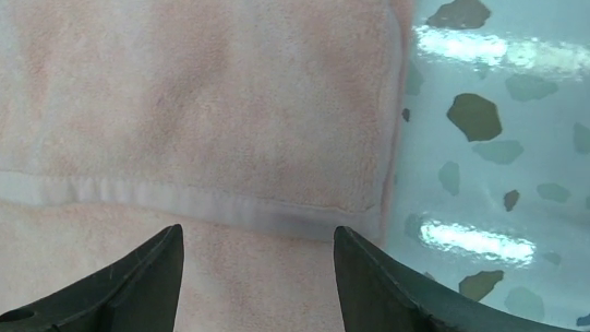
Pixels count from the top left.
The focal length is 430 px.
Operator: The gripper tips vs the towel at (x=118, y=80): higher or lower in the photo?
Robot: lower
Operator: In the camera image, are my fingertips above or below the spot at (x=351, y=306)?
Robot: above
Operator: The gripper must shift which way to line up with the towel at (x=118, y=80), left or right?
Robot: left
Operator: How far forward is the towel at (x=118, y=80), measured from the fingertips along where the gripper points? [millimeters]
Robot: about 79 millimetres
